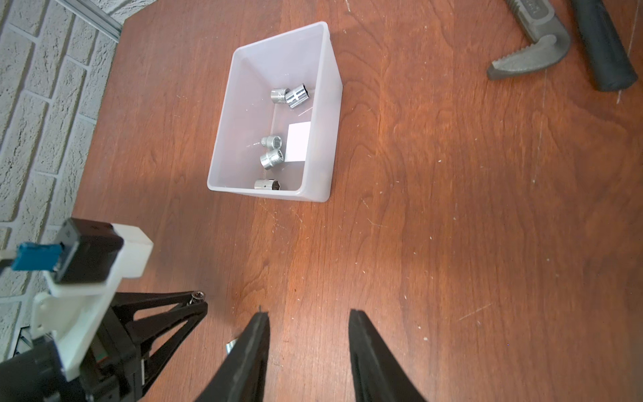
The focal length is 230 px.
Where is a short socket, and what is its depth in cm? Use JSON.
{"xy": [271, 158], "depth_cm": 26.7}
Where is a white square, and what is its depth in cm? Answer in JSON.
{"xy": [300, 129], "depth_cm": 27.1}
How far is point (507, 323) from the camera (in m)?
0.161
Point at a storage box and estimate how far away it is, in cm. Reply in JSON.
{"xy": [291, 59], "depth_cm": 24.0}
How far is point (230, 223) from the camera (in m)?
0.297
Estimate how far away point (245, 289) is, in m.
0.264
